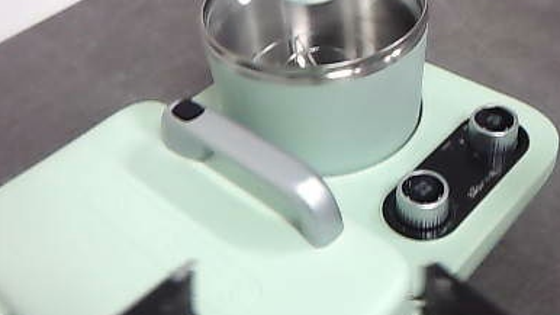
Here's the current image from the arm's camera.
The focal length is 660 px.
To line up with the chrome handle, does the gripper go right or left?
a. left
b. right
a
As the camera sees it, how much left or right, up or down, and forward or back does the chrome handle near (x=253, y=169) need to travel to get to the small mint-green steamer near (x=321, y=92)?
a. 4 centimetres left / 5 centimetres down / 3 centimetres forward
b. 4 centimetres right / 5 centimetres down / 3 centimetres forward
c. 4 centimetres left / 5 centimetres up / 3 centimetres forward
d. 4 centimetres right / 5 centimetres up / 3 centimetres forward
d
